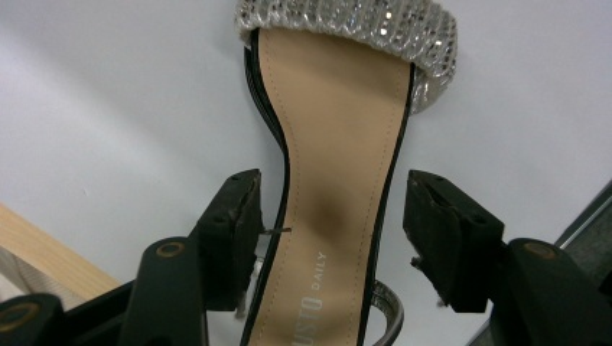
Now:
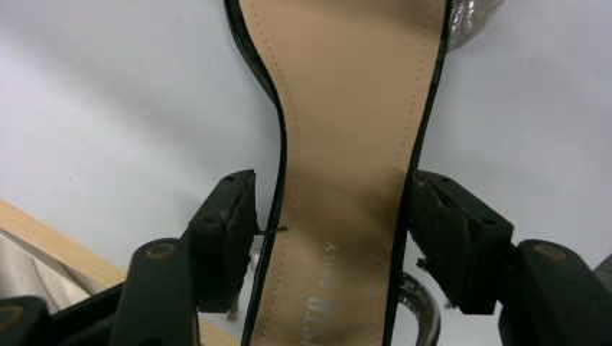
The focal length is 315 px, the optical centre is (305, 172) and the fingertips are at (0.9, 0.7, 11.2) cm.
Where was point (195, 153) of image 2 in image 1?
[202, 176]
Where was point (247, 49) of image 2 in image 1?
[261, 99]
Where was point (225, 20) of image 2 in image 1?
[244, 75]
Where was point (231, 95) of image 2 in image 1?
[241, 133]
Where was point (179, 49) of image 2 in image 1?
[202, 92]
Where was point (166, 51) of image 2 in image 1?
[190, 92]
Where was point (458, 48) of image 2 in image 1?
[417, 114]
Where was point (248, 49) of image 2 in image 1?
[263, 99]
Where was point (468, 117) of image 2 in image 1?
[424, 163]
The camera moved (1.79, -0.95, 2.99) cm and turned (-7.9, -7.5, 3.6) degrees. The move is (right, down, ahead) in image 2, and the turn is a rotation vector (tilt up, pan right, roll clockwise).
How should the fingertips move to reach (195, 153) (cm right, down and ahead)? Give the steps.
In image 1: (202, 176)
Lens distortion: small
With the camera's turn undone = (202, 176) rotated by (7.9, 7.5, -3.6) degrees = (245, 138)
Shift in x = 245 − 195 = 50 px
Pixels from centre = 245 − 305 = -60 px
Depth = (focal length × move right − pixels from centre × move ahead) ÷ shift = (315 × 1.79 − (-60) × 2.99) ÷ 50 = (563.85 − (-179.4)) ÷ 50 = 743.25 ÷ 50 = 14.9 cm
Right of the camera = (x − centre x) × depth ÷ focal length = (195 − 305) × 14.9 ÷ 315 = -5.2 cm
Down from the camera = (y − centre y) × depth ÷ focal length = (153 − 172) × 14.9 ÷ 315 = -0.9 cm
From the fingertips = (right, down, depth) − fingertips = (-5.2, -0.9, 14.9) − (0.9, 0.7, 11.2) = (-6.1, -1.6, 3.7) cm
Is that point where the fingertips would close? no
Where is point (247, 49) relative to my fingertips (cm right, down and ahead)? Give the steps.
In image 1: (261, 99)
Lens distortion: small
With the camera's turn undone = (261, 99) rotated by (7.9, 7.5, -3.6) degrees = (296, 54)
Shift in x = 296 − 247 = 49 px
Pixels from centre = 296 − 305 = -9 px
Depth = (focal length × move right − pixels from centre × move ahead) ÷ shift = (315 × 1.79 − (-9) × 2.99) ÷ 49 = (563.85 − (-26.91)) ÷ 49 = 590.76 ÷ 49 = 12.1 cm
Right of the camera = (x − centre x) × depth ÷ focal length = (247 − 305) × 12.1 ÷ 315 = -2.2 cm
Down from the camera = (y − centre y) × depth ÷ focal length = (49 − 172) × 12.1 ÷ 315 = -4.7 cm
From the fingertips = (right, down, depth) − fingertips = (-2.2, -4.7, 12.1) − (0.9, 0.7, 11.2) = (-3.1, -5.4, 0.9) cm
Is that point where the fingertips would close? no
